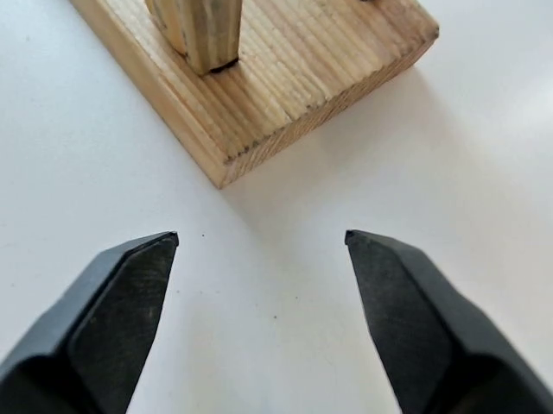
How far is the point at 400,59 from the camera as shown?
5.48 inches

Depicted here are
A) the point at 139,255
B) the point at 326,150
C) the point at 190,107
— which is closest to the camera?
the point at 139,255

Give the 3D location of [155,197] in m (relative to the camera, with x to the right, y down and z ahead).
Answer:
(-0.051, -0.011, 0.116)

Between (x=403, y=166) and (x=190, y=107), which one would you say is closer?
(x=190, y=107)

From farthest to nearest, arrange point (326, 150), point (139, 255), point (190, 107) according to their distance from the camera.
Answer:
point (326, 150)
point (190, 107)
point (139, 255)

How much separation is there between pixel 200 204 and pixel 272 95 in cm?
5.8

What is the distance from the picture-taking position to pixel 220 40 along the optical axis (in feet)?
0.329

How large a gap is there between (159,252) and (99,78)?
9.8cm

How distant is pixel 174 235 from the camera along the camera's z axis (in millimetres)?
99

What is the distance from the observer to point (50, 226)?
104 millimetres

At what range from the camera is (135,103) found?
12.5cm

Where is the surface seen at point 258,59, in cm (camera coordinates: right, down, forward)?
(-0.5, -7.4, 11.8)

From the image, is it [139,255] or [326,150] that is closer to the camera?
[139,255]

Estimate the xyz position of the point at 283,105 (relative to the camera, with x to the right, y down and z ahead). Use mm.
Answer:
(6, -51, 114)

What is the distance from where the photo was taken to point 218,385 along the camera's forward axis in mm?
103

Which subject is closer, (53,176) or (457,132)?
(53,176)

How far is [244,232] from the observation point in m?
0.120

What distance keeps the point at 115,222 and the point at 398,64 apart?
163 mm

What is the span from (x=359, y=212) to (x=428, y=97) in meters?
0.092

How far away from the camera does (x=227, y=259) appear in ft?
0.380

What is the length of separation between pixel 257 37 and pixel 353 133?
0.067 meters

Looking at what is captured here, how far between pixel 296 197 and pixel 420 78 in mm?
116

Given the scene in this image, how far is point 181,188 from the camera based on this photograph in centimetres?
11.9
